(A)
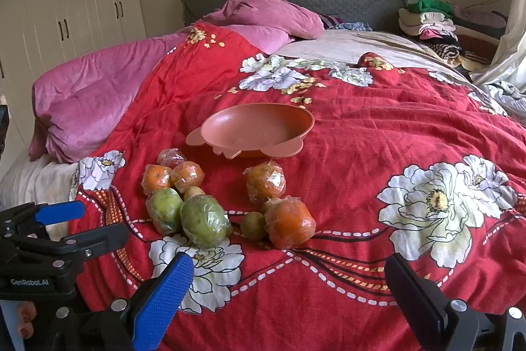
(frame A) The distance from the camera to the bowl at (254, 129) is thirty-four centimetres.
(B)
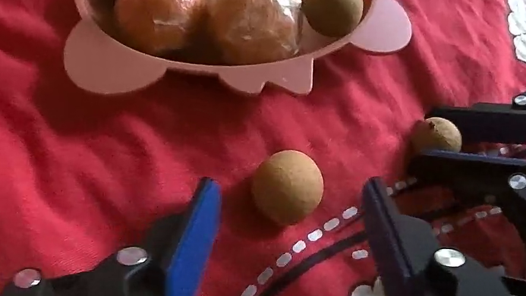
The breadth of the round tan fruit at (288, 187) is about three centimetres.
